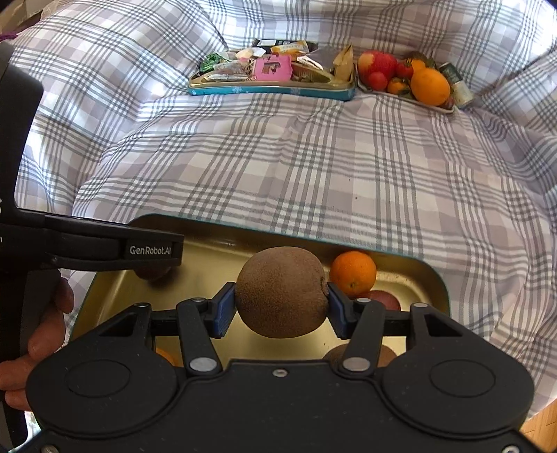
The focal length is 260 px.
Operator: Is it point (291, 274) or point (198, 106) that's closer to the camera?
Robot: point (291, 274)
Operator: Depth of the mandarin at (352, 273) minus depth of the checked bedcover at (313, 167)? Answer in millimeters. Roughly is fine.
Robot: -92 millimeters
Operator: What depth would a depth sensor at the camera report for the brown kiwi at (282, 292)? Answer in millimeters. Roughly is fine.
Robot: 114 millimeters
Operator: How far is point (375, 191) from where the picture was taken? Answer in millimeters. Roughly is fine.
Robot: 264 millimeters
